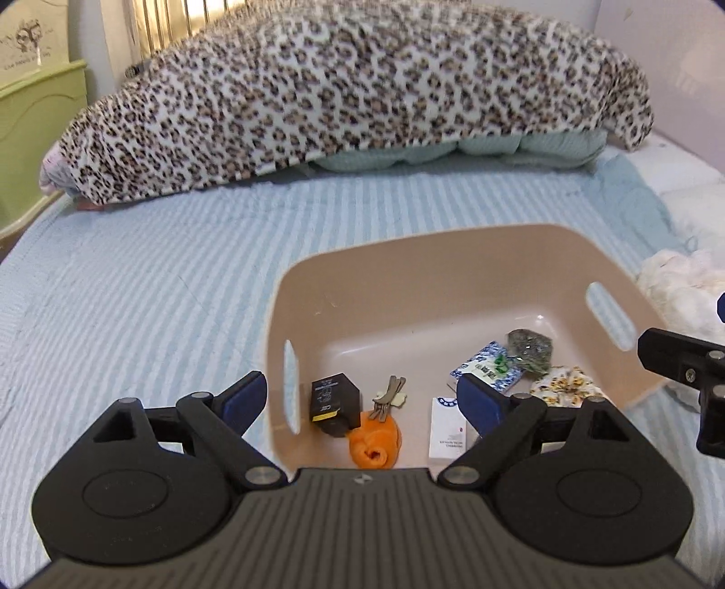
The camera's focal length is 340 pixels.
Where in the image can you see the orange cloth?
x=376, y=442
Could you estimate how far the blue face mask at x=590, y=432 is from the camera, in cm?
no blue face mask in this image
How far away does the tan basin at x=408, y=254 sit from the point where this was shot, in cm?
30.1
How far back from the lens is pixel x=325, y=185, in cm?
59.8
Looking at this photo, what's the depth of the white box at x=447, y=428, in cm?
27.1
Along the viewing direction, how far away is pixel x=380, y=486, in cm?
5.7
